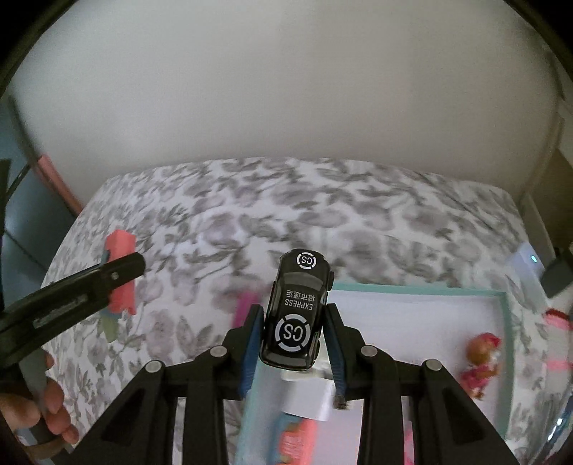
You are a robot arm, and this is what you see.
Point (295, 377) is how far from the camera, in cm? 17.7 centimeters.
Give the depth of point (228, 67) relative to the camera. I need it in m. 0.310 meters.
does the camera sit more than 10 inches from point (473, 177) Yes.
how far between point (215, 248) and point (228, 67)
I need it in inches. 14.2 inches.
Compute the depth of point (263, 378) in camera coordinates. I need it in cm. 20.7 centimeters.
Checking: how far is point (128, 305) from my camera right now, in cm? 12.0 centimeters.
